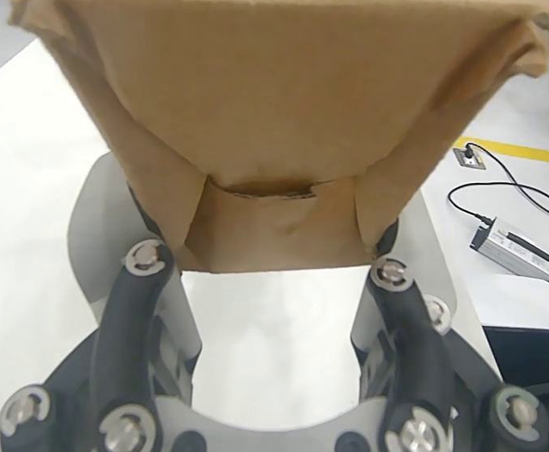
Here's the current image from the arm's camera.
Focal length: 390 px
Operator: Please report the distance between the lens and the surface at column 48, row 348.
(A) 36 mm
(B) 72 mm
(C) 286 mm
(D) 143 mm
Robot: C
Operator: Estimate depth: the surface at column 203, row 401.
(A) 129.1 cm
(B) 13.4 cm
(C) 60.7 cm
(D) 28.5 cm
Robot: D
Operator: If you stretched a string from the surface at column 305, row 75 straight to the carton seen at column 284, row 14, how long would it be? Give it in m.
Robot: 0.011 m
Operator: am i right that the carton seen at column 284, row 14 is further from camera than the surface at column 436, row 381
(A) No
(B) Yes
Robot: A
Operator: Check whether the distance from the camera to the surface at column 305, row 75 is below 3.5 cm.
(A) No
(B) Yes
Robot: A
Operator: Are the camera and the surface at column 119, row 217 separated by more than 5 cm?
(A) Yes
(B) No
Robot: A
